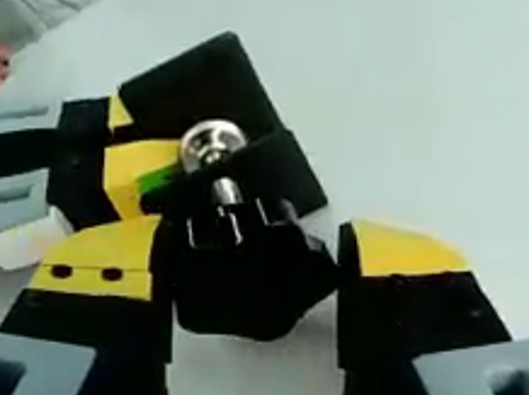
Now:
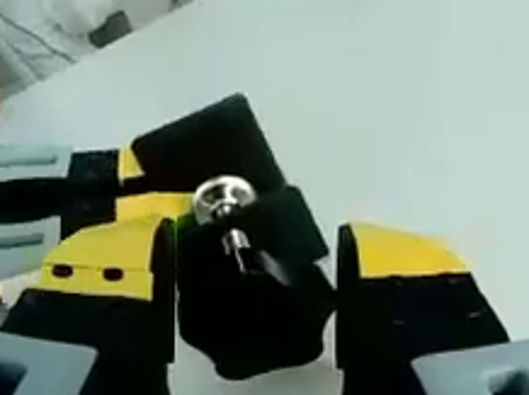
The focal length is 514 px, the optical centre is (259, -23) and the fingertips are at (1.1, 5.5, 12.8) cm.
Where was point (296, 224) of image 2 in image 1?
[291, 171]
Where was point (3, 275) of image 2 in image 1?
out of view
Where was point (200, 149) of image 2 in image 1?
[188, 91]
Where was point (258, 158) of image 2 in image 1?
[249, 98]
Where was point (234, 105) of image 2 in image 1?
[224, 44]
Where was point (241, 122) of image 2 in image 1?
[231, 61]
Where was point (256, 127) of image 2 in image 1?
[247, 65]
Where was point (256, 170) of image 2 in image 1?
[246, 112]
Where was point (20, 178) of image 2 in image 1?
[10, 130]
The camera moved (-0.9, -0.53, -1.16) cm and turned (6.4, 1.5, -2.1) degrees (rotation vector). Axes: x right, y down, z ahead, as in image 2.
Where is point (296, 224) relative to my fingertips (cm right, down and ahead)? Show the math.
Match in image 1: (291, 171)
Lens distortion: too large to triangulate
Estimated depth: about 13.8 cm
Right of the camera: about 1.1 cm
Down from the camera: about 7.3 cm
From the fingertips = (right, down, depth) - fingertips = (1.1, 7.3, 13.8) - (1.1, 5.5, 12.8) = (0.0, 1.8, 1.0) cm
Between the fingers? maybe
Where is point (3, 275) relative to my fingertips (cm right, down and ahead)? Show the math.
Match in image 1: out of view, so can't triangulate
Estimated depth: about 14.3 cm
Right of the camera: about -9.1 cm
Down from the camera: about 10.6 cm
From the fingertips = (right, down, depth) - fingertips = (-9.1, 10.6, 14.3) - (1.1, 5.5, 12.8) = (-10.2, 5.1, 1.5) cm
Between the fingers? no
